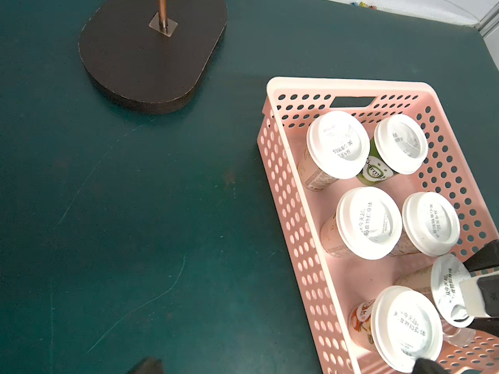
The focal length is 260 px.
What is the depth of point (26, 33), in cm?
27.0
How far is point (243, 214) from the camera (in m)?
0.30
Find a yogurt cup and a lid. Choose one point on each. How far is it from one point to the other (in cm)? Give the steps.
Yogurt cup: pixel (338, 147), depth ≈ 28.2 cm
Lid: pixel (400, 141), depth ≈ 31.7 cm
Offset across the image ≈ 8.4 cm
Depth offset = 31.7 − 28.2 = 3.5 cm
Distance = √(offset across the image² + depth offset²) = √(8.4² + 3.5²) = 9.1 cm
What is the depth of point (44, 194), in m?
0.24
